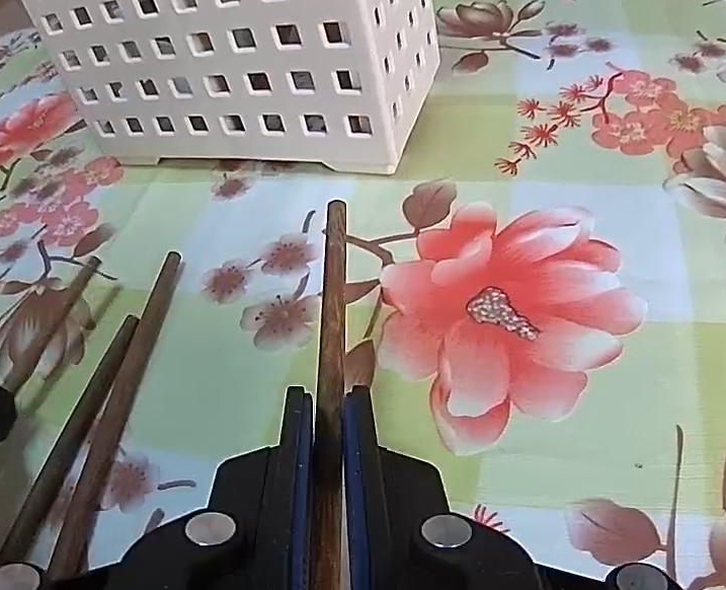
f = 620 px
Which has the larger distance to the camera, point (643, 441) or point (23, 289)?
point (23, 289)

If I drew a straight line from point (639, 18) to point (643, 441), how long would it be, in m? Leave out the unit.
0.231

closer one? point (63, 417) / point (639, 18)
point (63, 417)

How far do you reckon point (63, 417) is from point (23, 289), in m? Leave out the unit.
0.073

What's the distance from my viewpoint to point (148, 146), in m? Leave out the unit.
0.251

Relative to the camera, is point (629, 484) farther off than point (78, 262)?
No

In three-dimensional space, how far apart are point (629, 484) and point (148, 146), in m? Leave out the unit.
0.222

